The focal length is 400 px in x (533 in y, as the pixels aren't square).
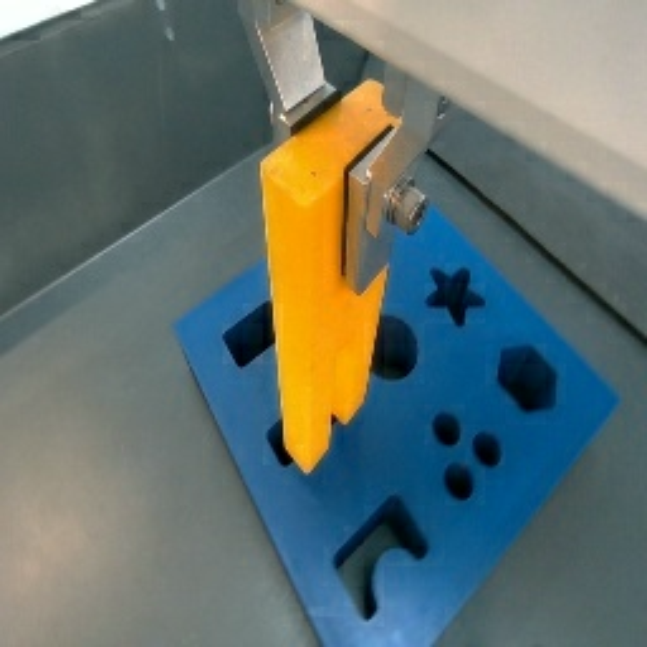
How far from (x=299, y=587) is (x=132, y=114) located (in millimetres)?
343

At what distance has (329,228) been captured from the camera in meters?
0.123

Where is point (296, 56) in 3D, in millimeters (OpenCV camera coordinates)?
(-6, -59, 116)

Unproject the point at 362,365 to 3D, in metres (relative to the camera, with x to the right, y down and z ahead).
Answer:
(0.024, 0.016, 0.207)

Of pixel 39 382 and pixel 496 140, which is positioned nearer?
pixel 39 382

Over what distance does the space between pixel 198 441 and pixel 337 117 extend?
240mm

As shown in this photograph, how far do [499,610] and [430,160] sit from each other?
0.342m

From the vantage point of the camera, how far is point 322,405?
0.191 metres

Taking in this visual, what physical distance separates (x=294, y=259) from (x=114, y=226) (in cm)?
34.0

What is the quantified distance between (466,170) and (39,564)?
460 mm

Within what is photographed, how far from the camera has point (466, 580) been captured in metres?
0.218

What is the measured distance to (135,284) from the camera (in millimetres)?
379

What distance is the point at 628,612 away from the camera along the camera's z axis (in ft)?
0.827

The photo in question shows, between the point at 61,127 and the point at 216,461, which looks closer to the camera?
the point at 216,461

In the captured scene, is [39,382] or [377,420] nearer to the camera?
[377,420]

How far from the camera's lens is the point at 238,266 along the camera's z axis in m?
0.386

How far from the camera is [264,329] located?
321 mm

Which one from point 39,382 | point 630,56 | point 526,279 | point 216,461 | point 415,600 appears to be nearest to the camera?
point 630,56

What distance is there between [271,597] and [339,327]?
0.170 m

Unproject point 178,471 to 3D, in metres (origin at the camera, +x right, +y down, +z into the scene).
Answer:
(-0.105, 0.084, 0.299)

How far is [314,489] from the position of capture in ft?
0.794

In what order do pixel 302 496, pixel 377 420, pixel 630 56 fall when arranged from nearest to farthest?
pixel 630 56 < pixel 302 496 < pixel 377 420

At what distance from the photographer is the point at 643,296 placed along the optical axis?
33.2cm
